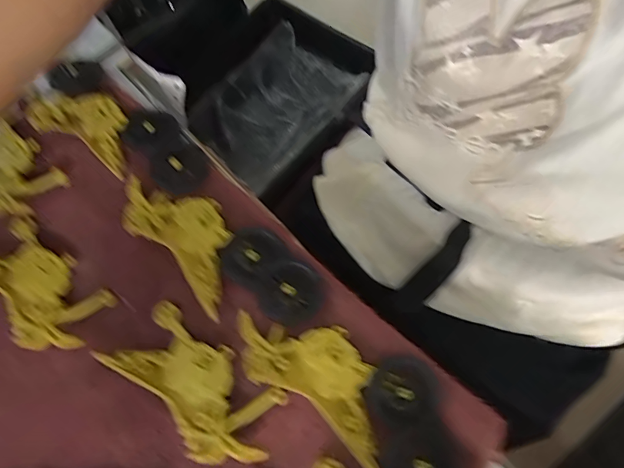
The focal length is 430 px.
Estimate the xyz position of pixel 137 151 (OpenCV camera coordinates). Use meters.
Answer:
(-0.120, -0.057, 0.302)

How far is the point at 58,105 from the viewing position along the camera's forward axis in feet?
1.030

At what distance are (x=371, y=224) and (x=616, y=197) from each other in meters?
0.225

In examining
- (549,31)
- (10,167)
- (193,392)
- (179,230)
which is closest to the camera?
(549,31)

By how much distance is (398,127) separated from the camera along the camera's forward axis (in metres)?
0.338

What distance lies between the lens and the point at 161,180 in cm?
29.5

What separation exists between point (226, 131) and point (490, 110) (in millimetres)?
841

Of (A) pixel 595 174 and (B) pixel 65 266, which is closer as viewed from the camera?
(A) pixel 595 174

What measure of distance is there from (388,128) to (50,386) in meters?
0.295

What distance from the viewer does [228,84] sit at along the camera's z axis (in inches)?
41.00

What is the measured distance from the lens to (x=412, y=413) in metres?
0.224

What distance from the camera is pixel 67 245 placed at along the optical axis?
0.955 feet

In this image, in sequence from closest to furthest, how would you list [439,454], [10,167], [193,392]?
[439,454] → [193,392] → [10,167]

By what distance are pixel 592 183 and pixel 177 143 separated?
257 mm

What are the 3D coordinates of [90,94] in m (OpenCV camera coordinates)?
(-0.162, -0.102, 0.321)

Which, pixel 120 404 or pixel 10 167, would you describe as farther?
pixel 10 167

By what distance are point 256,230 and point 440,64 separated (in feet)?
0.483

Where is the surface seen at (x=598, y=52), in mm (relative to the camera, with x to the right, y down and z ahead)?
(126, -80, 185)

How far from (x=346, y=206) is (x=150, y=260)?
0.624 ft

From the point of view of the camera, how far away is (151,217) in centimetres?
28.0

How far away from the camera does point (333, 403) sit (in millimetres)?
232

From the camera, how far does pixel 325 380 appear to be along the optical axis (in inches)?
9.28

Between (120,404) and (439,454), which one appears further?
(120,404)
